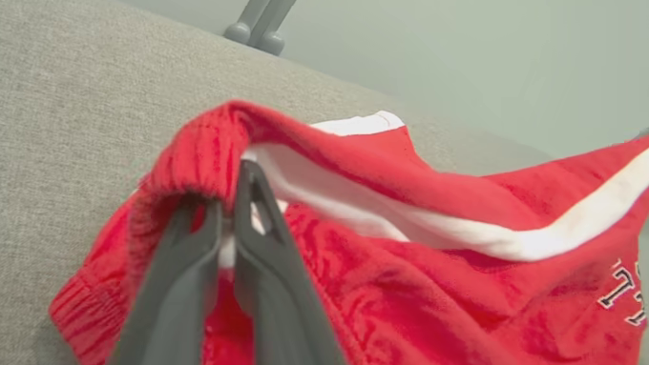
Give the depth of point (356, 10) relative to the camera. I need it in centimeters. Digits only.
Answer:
70.4
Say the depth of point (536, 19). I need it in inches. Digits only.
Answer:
32.5
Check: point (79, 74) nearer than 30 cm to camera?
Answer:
yes
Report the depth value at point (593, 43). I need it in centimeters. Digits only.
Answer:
90.5
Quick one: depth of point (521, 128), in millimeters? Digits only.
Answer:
1041
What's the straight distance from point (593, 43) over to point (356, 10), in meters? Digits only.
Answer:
0.458
